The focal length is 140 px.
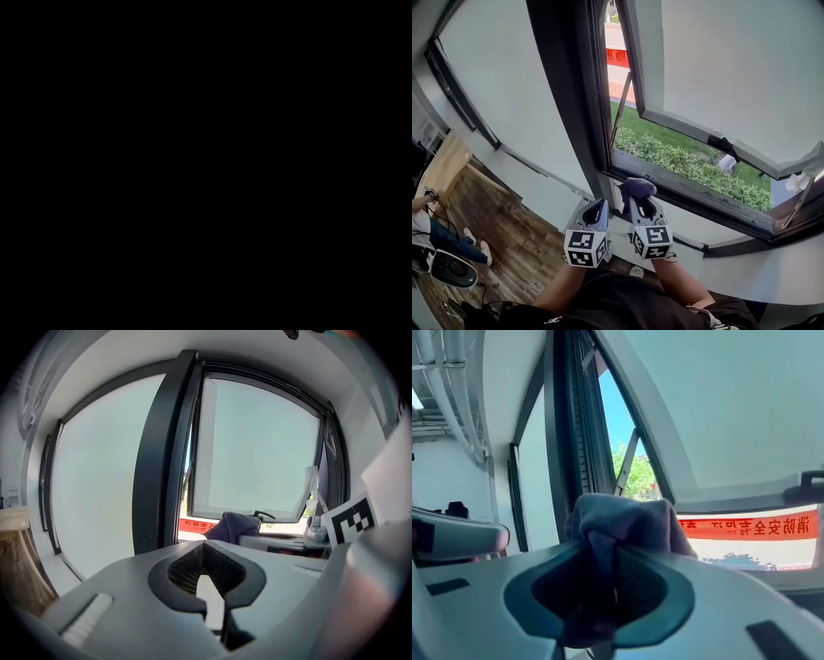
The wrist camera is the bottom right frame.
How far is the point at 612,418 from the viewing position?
1.256ft

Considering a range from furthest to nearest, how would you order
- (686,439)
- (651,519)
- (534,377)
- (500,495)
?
(500,495), (534,377), (686,439), (651,519)

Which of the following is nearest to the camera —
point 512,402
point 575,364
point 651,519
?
point 651,519

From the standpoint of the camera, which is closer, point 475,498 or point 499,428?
point 499,428

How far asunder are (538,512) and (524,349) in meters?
1.124

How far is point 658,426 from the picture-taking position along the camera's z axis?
390mm

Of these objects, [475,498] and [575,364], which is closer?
[575,364]

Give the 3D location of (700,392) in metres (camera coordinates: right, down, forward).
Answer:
(0.213, -0.244, 0.278)

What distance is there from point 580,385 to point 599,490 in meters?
0.239

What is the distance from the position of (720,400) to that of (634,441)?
246 mm

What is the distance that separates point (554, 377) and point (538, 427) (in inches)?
27.73

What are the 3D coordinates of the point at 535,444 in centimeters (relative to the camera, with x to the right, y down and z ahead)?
(-60.2, -35.6, 90.0)

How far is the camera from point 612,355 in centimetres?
32.3

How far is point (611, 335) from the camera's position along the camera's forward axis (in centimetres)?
29.3

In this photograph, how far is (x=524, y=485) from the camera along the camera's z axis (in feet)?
4.353

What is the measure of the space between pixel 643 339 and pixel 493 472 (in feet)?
8.773

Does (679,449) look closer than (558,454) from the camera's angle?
No

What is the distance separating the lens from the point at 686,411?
1.061 feet

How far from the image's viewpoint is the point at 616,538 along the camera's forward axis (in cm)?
10.4

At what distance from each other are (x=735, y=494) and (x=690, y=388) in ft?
1.006

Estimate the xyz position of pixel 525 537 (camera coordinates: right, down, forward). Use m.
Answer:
(-1.112, 0.563, 1.553)

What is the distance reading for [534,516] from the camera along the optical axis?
4.100ft

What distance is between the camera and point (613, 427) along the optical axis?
0.386 metres
